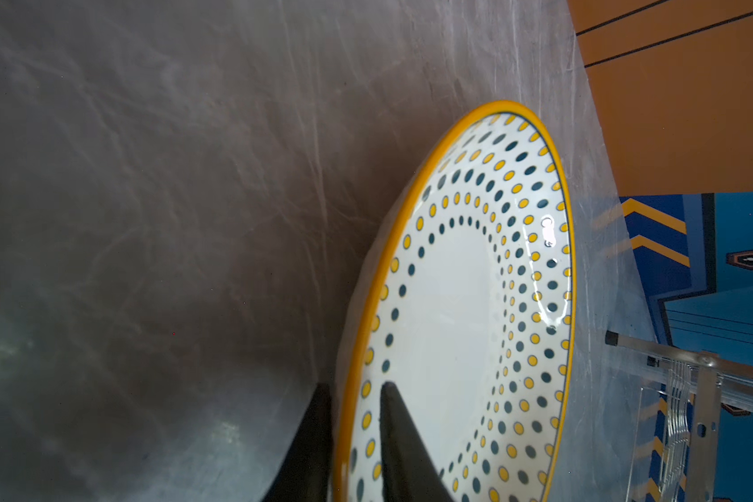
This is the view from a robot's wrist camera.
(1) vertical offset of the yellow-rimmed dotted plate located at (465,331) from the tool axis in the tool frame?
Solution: 34mm down
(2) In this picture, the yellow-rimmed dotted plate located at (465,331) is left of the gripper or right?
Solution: right
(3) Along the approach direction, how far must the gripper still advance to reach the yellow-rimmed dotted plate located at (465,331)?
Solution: about 62mm
